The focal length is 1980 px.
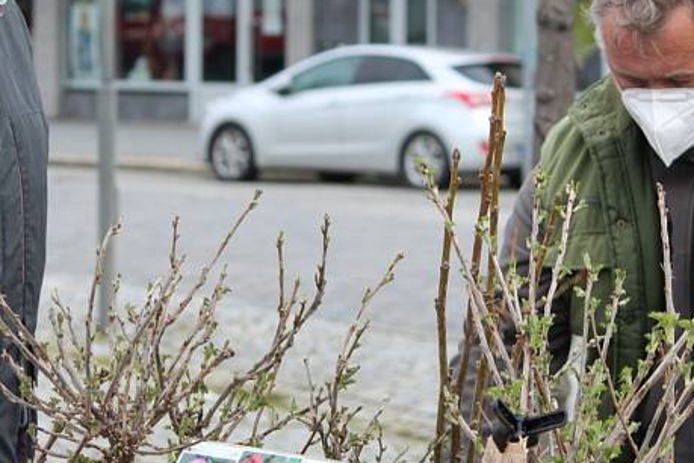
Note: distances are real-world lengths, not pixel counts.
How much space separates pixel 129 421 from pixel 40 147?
796 millimetres

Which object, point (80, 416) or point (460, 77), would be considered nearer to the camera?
point (80, 416)

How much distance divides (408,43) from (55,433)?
24.5 meters

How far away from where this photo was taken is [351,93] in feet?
65.9

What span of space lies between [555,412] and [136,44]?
1068 inches

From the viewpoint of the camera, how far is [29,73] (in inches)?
140

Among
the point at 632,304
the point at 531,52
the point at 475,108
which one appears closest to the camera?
the point at 632,304

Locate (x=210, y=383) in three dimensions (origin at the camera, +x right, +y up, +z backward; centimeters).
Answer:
(-60, -67, -876)

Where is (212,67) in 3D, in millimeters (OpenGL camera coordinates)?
(-1949, 2377, -28667)

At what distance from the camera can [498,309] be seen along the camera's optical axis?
284 centimetres

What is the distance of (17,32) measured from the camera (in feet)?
11.7

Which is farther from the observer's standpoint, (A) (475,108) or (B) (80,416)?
(A) (475,108)

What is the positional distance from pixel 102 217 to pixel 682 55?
8444mm

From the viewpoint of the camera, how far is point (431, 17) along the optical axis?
26778 millimetres

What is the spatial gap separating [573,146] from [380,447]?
0.61 meters

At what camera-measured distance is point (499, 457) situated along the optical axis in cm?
231

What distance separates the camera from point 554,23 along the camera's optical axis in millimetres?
8527

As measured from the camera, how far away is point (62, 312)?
3.06 meters

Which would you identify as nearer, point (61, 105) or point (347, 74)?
point (347, 74)

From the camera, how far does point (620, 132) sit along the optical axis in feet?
10.8

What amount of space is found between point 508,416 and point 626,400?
187mm

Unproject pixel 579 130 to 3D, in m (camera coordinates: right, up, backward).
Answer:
(0.39, 0.17, -3.36)

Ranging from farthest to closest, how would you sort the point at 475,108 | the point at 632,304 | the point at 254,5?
1. the point at 254,5
2. the point at 475,108
3. the point at 632,304
